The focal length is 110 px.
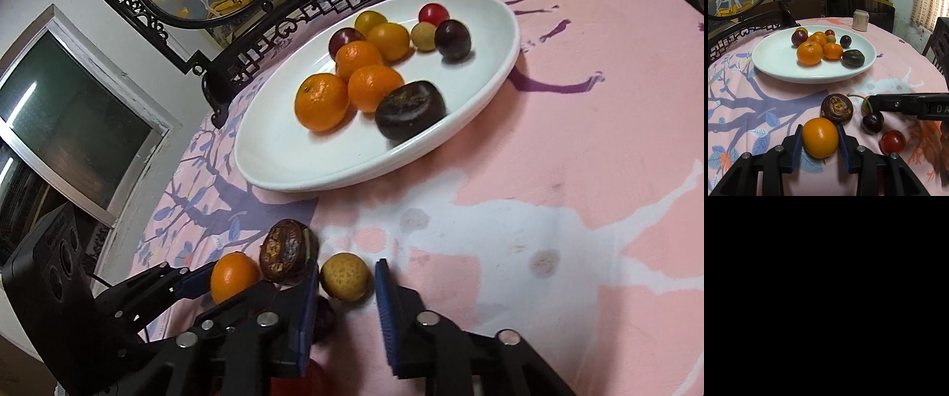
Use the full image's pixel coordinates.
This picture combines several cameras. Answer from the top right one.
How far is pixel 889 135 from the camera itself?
105mm

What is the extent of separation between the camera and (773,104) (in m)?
0.14

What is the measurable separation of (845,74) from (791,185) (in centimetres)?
14.1

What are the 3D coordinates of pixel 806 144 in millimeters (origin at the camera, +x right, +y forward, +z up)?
(-20, 99, -44)

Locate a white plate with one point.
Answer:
(775, 69)

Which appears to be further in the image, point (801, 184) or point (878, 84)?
point (878, 84)

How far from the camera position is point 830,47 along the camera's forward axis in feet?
0.62

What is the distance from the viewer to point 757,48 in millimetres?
187

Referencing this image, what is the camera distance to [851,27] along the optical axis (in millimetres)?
418

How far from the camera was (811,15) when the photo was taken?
89.5 cm

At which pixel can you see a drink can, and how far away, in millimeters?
(860, 20), 359 millimeters

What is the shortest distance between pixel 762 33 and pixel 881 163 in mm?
505

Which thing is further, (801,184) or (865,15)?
(865,15)

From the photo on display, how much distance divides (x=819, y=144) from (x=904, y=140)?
0.322 feet

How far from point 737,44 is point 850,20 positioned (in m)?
0.57

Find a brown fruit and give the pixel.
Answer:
(836, 109)

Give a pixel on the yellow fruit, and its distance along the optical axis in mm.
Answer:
(864, 108), 140 mm

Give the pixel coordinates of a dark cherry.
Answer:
[873, 122]

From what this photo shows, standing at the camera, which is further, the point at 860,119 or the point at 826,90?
the point at 826,90

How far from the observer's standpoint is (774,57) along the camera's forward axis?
206mm

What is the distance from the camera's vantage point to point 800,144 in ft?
0.31

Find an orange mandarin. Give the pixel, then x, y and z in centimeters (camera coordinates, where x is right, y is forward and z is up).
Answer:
(820,140), at (-0.7, 9.5, -3.7)

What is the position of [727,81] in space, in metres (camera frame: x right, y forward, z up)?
(-0.215, 0.170, 0.037)
